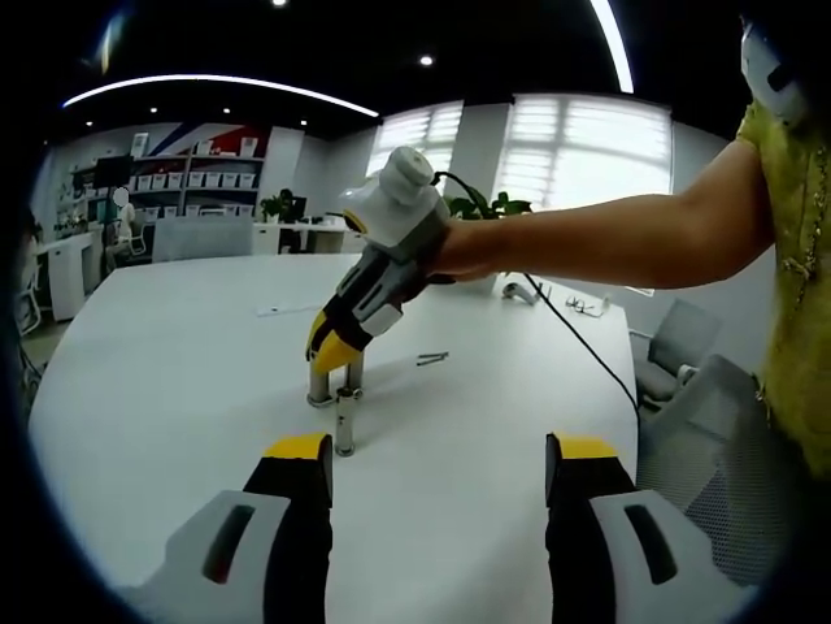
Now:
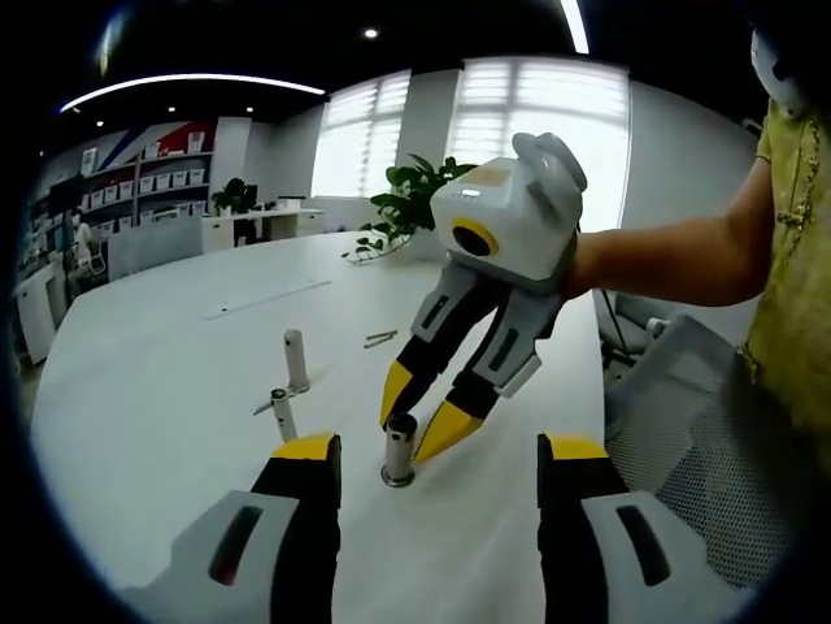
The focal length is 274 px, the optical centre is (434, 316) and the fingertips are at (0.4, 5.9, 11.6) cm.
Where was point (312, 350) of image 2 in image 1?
[369, 360]
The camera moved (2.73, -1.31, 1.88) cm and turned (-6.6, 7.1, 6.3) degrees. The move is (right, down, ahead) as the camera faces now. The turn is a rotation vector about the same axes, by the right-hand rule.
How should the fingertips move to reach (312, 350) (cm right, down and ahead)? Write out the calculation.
Same point in image 1: (369, 360)
Lens distortion: too large to triangulate
Estimated depth ≈ 32.9 cm
Right of the camera ≈ -15.8 cm
Down from the camera ≈ 4.3 cm
Offset = (right, down, depth) - fingertips = (-15.8, 4.3, 32.9) - (0.4, 5.9, 11.6) = (-16.2, -1.6, 21.3) cm
Between the fingers? no
